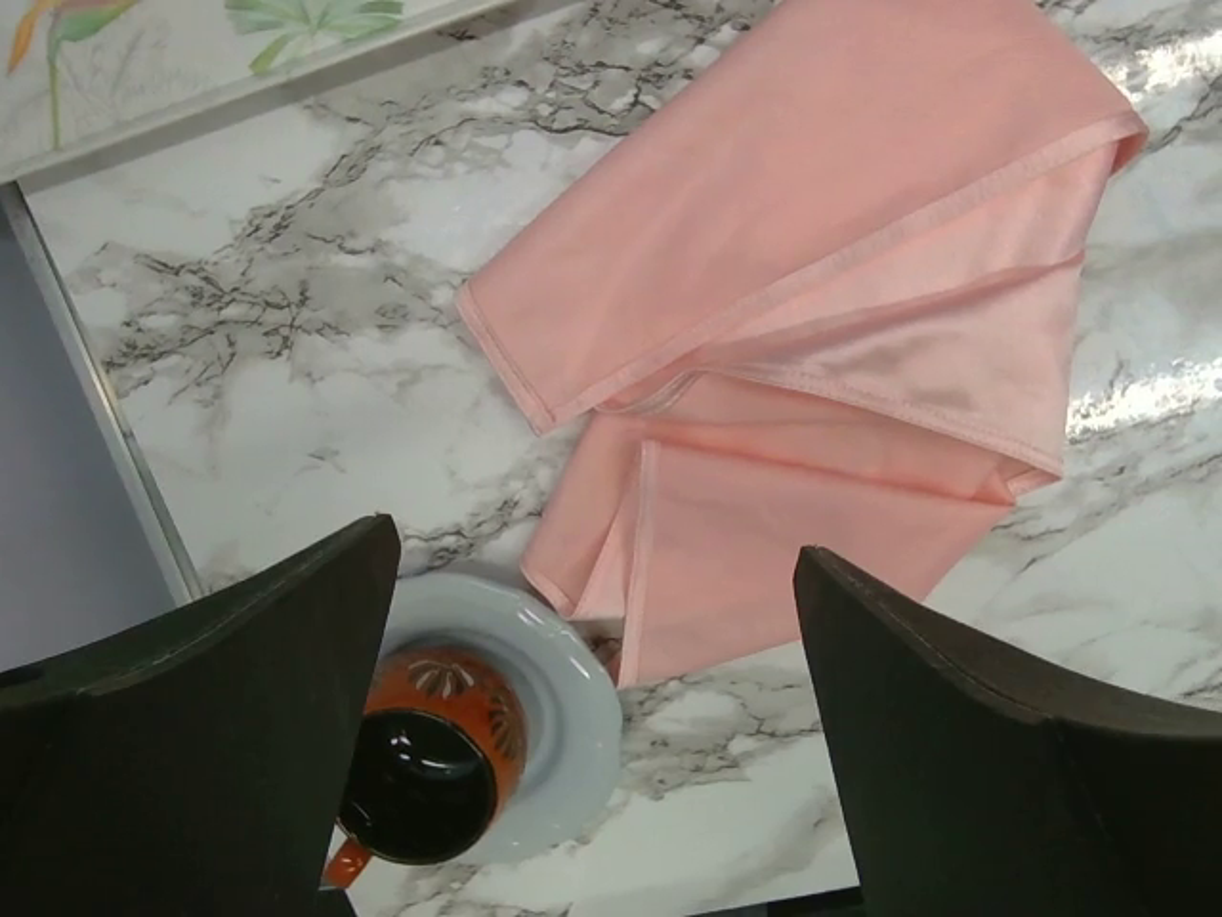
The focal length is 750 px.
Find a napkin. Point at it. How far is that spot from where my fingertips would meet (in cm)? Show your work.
Where the fingertips would meet: pixel (584, 562), depth ≈ 14.9 cm
Napkin: pixel (804, 295), depth ≈ 27.7 cm
Forward = object depth − fingertip depth = 27.7 − 14.9 = 12.8 cm
Right of the fingertips ≈ 7.6 cm
Down from the fingertips ≈ -8.2 cm
Distance = √(forward² + right² + down²) = √(12.8² + 7.6² + (-8.2)²) = 17.0 cm
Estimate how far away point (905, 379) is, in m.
0.262
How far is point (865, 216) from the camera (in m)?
0.268
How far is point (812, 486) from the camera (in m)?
0.289
